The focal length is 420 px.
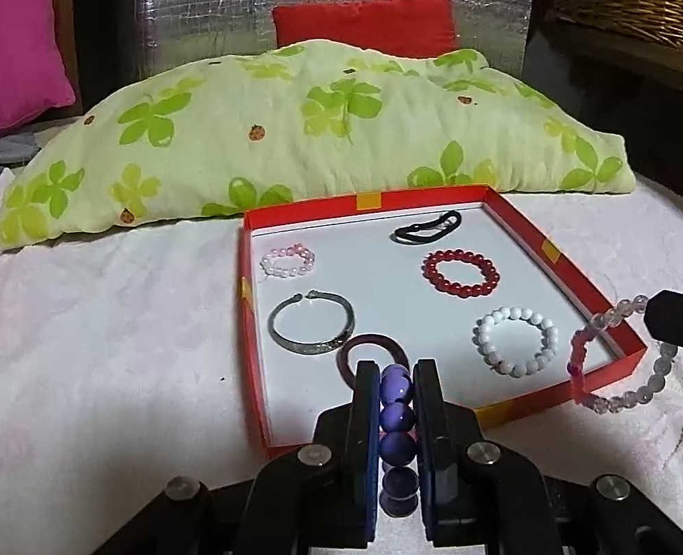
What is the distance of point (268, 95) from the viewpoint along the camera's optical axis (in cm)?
45.9

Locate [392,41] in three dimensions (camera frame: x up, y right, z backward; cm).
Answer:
(51.7, 10.0, -81.9)

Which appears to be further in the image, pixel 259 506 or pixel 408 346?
pixel 408 346

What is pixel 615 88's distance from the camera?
0.919m

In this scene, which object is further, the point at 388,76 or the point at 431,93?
the point at 388,76

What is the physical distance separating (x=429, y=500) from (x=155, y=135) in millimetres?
467

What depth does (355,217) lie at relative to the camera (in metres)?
0.427

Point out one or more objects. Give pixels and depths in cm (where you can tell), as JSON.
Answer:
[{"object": "shallow red tray", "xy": [583, 288], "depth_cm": 30.8}, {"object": "purple bead bracelet", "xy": [395, 432]}, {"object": "grey open metal bangle", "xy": [311, 321]}, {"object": "dark maroon ring bangle", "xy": [372, 346]}, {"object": "thin black band", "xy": [427, 226]}, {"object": "bed", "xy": [80, 377], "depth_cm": 26.8}]

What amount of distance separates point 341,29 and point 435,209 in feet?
1.980

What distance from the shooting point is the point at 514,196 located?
1.631 ft

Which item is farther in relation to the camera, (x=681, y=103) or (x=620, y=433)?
(x=681, y=103)

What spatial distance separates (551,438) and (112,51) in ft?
3.718

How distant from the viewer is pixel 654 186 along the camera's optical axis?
22.15 inches

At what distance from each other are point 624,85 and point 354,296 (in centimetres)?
111.6

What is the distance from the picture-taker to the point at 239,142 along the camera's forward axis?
0.433 meters

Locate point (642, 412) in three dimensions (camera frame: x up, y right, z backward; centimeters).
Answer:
(-9.8, 20.6, -22.9)

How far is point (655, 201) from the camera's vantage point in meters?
0.517

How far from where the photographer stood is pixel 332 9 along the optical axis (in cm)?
80.5
